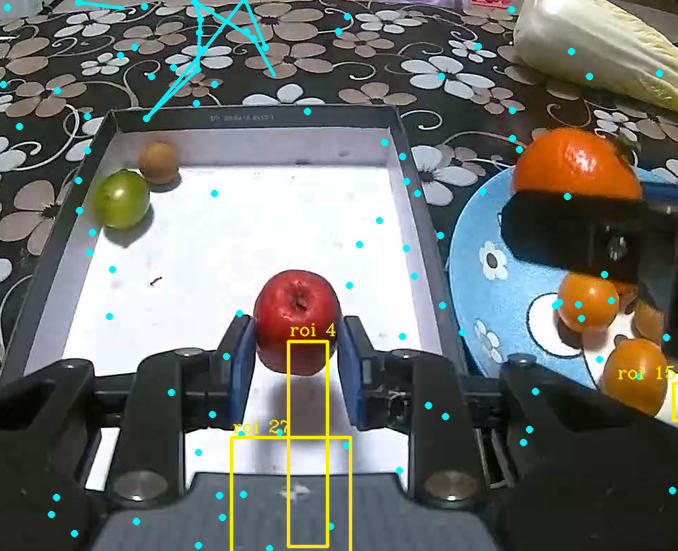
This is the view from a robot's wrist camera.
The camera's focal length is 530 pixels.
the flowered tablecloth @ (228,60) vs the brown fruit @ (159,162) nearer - The brown fruit
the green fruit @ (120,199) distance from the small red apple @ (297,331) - 6.2 inches
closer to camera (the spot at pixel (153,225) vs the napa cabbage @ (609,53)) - The spot at pixel (153,225)
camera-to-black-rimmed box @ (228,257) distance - 10.6 inches
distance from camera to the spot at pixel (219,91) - 14.9 inches
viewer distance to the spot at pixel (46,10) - 58.9 inches
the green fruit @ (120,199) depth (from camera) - 10.2 inches
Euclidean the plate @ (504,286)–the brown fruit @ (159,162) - 8.0 inches
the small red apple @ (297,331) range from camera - 6.0 inches
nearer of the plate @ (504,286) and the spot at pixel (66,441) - The spot at pixel (66,441)
